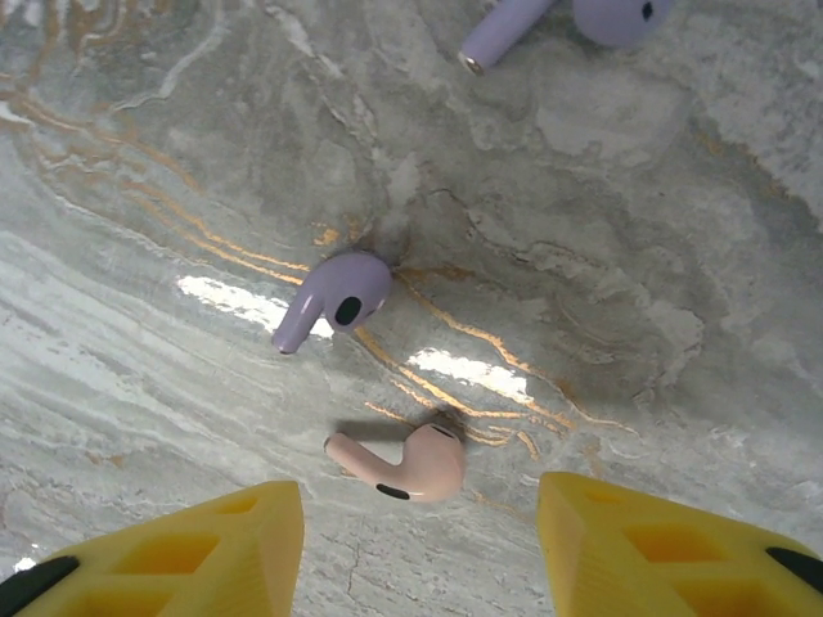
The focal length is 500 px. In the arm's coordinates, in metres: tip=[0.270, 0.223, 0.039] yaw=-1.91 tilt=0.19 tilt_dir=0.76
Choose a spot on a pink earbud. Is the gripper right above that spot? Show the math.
Pink earbud: pixel (405, 467)
Where the gripper would land: (433, 434)
Offset right in the picture ~ -0.006 m
Offset up in the picture ~ -0.009 m
Picture right, in the arm's axes = (cos(yaw), sin(yaw)) = (cos(-1.91), sin(-1.91)) = (-0.333, -0.943)
Picture up, in the arm's axes = (-sin(yaw), cos(yaw)) = (0.943, -0.333)
Move = offset right * picture right + offset up * picture up = -0.006 * (-0.333, -0.943) + (-0.009) * (0.943, -0.333) = (-0.006, 0.009) m
Target = tip + move = (0.270, 0.223) + (-0.006, 0.009) = (0.264, 0.232) m
Length of the move = sqrt((-0.006)**2 + 0.009**2) = 0.011 m
Lined up (within 0.02 m)? 0.011 < 0.02, so yes
